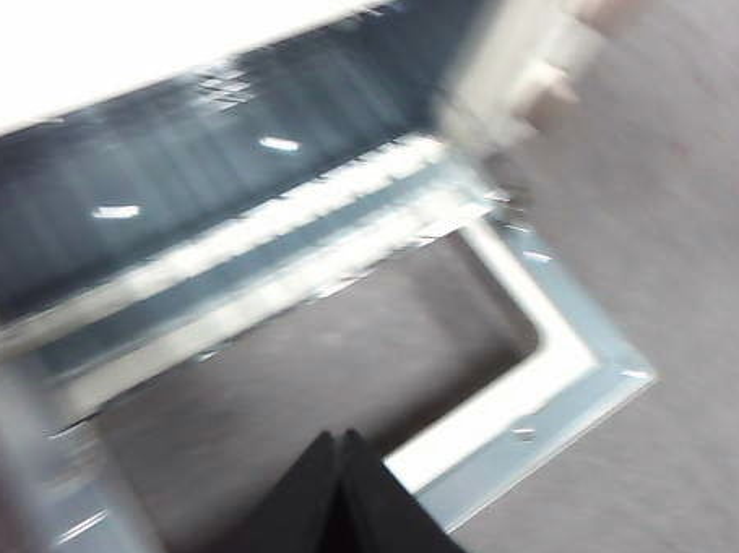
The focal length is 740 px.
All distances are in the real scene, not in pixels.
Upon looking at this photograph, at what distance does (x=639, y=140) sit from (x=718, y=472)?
234 millimetres

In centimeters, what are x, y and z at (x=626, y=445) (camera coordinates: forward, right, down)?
(42.2, 14.4, 9.5)

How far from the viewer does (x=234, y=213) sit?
40.1cm

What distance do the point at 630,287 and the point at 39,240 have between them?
0.348m

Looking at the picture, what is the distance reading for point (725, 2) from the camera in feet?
2.072

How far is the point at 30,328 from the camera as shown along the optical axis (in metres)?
0.305

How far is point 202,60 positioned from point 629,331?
0.334m

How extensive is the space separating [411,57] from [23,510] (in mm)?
305

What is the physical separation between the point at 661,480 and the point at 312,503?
374mm

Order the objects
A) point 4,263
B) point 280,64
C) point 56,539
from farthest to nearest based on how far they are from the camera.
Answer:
1. point 280,64
2. point 4,263
3. point 56,539

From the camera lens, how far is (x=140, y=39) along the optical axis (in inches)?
8.09

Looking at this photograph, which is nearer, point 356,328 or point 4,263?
point 4,263

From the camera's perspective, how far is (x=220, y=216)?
39.9cm

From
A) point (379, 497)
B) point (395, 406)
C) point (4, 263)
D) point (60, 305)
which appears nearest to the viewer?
point (379, 497)

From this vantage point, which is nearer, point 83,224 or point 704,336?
point 83,224

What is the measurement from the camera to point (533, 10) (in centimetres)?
33.3

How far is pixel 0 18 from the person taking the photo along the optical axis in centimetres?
19.6

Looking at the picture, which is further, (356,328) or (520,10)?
(356,328)

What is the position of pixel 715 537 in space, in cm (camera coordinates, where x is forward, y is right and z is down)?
(41.0, 18.7, 14.2)

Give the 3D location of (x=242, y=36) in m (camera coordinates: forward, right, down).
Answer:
(0.219, -0.038, -0.072)

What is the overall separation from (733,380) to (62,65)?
420 millimetres

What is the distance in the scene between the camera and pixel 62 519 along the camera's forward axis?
33.1 cm

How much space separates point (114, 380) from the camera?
364mm
